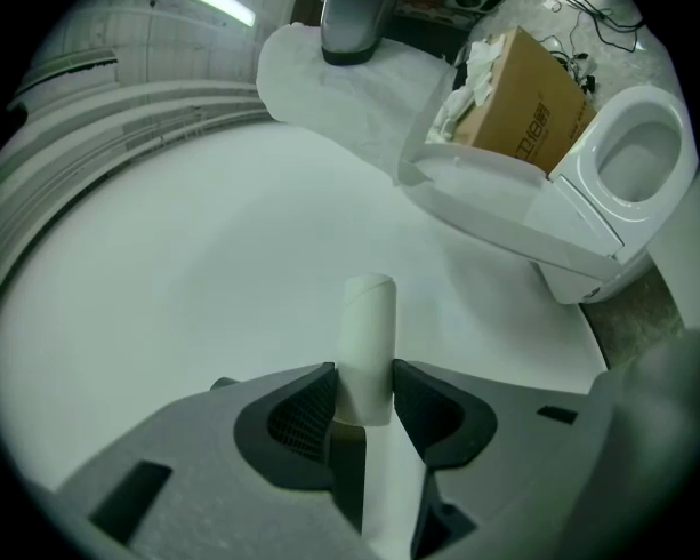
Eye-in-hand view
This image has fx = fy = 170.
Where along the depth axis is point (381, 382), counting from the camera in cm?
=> roughly 10.9cm
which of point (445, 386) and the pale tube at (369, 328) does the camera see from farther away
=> the pale tube at (369, 328)
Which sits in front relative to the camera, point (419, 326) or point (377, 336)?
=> point (377, 336)
